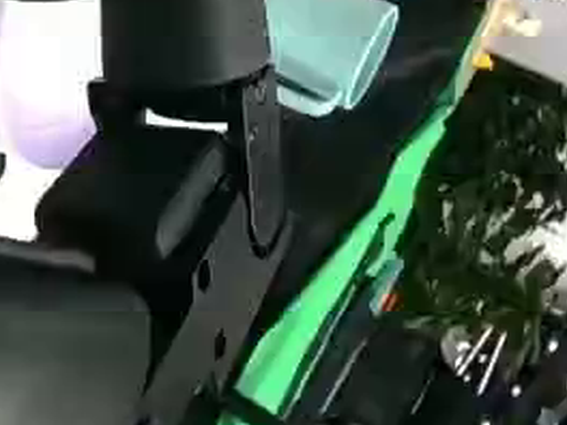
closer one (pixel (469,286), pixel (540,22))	pixel (540,22)
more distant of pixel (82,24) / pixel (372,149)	pixel (372,149)
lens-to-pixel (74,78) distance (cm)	38.8
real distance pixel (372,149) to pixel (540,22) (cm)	170.1
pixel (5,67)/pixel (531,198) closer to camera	pixel (5,67)
